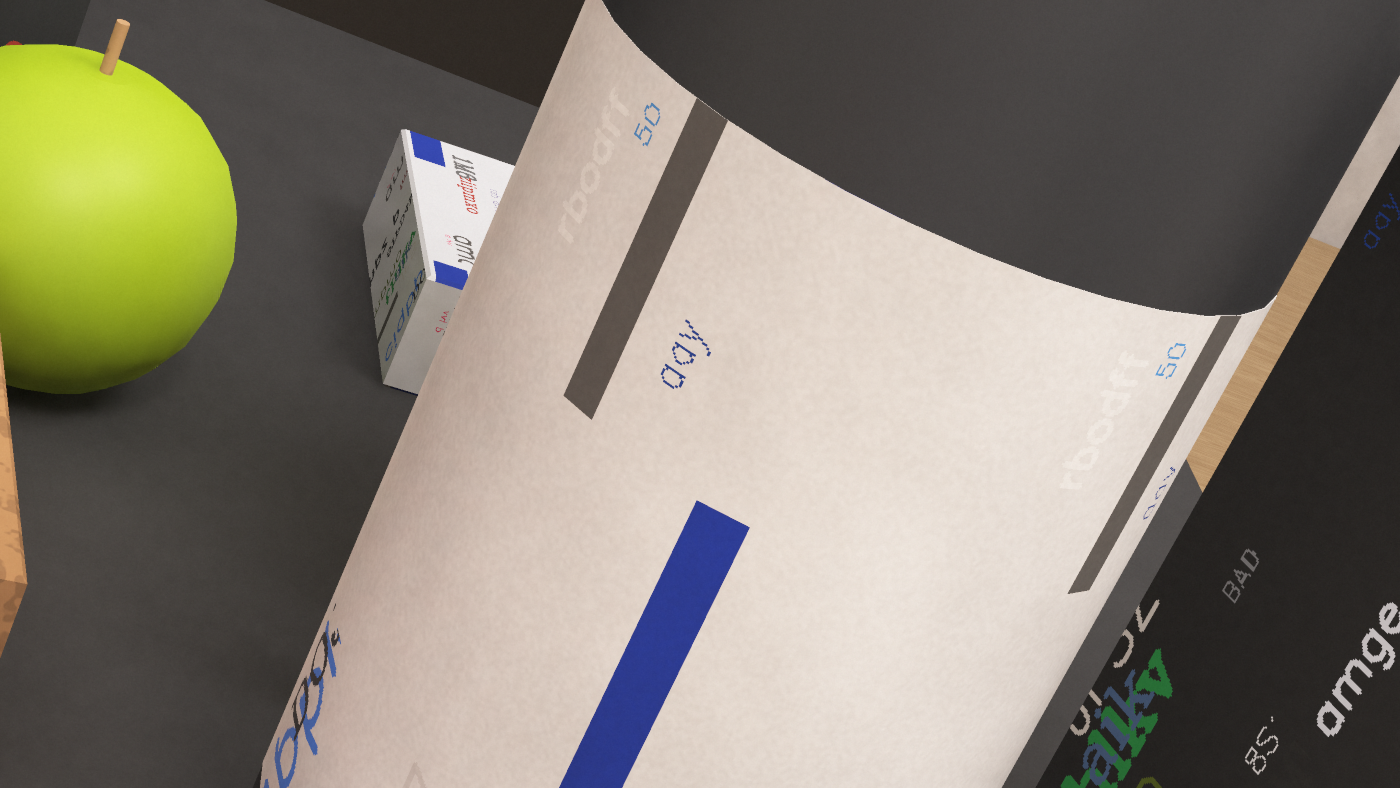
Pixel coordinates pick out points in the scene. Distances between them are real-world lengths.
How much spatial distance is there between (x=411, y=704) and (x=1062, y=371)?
0.287 ft

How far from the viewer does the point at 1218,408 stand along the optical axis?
328.5cm

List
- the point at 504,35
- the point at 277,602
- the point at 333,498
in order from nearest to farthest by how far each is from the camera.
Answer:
the point at 277,602
the point at 333,498
the point at 504,35

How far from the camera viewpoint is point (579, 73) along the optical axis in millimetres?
292

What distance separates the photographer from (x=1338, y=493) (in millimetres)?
338

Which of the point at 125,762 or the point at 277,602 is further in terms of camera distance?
the point at 277,602

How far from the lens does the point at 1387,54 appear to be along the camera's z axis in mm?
276

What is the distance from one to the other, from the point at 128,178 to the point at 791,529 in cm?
21.6

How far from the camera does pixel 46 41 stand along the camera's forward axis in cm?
54.0

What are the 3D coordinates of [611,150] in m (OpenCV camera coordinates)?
(-0.010, -0.027, 0.283)

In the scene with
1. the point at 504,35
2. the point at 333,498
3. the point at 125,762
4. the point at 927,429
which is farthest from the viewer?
the point at 504,35

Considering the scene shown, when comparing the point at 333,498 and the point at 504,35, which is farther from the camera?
the point at 504,35

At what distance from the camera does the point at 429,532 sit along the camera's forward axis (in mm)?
304

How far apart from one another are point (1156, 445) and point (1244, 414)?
308.4cm

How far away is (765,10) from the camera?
0.878ft

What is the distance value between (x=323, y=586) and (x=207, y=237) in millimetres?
67

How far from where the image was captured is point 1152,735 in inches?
14.17

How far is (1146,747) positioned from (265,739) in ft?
0.476

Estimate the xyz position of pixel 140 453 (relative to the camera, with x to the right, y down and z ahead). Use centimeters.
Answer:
(-10.4, 1.1, 48.5)

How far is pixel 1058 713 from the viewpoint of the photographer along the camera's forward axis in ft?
1.801

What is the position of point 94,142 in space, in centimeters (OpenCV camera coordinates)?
(-10.6, -4.4, 45.6)

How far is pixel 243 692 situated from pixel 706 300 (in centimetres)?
18.1

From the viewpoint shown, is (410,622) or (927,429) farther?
(410,622)
